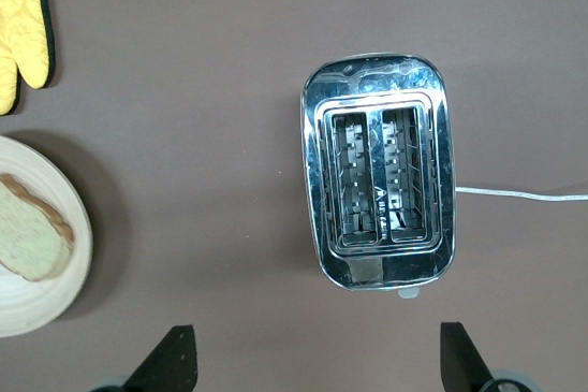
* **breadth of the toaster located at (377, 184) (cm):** 15.6
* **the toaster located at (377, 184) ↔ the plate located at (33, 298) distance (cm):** 57.8
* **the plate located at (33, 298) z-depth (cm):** 63.4
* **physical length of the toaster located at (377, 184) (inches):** 9.8
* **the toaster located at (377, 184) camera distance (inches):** 17.2
